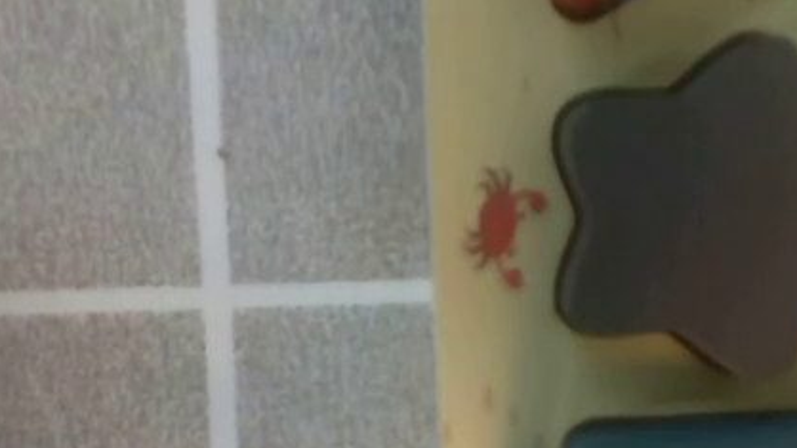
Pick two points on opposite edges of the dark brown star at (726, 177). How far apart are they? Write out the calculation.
Physical size ~ 3.5 cm
Opposite edges: (723, 43), (731, 373)
Size in the image = sqrt((731 - 723)**2 + (373 - 43)**2) = 330 px
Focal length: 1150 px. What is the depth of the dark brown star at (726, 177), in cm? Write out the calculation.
Depth = focal length * physical size / size in the image = 1150 * 3.5 / 330 = 12.2 cm
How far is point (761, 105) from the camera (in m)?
0.120
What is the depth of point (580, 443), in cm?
12.6
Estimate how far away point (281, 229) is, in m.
0.130
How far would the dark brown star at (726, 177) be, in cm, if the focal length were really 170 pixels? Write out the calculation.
Depth = focal length * physical size / size in the image = 170 * 3.5 / 330 = 1.8 cm
